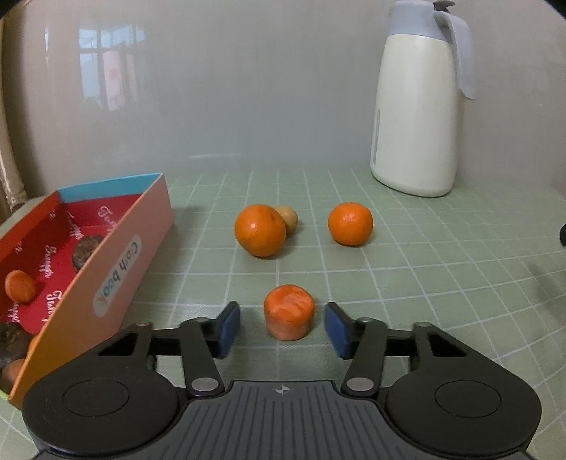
Of the open red-lined box seen at x=117, y=262 and the green checked tablecloth seen at x=407, y=283, which lies nearer to the camera?
The open red-lined box
Set the gripper width for the short orange carrot chunk seen at x=289, y=317: how wide is it in inches?
About 1.1 in
How far do you reckon the green checked tablecloth seen at x=407, y=283 is from the short orange carrot chunk seen at x=289, y=317 in inches?
About 4.0 in
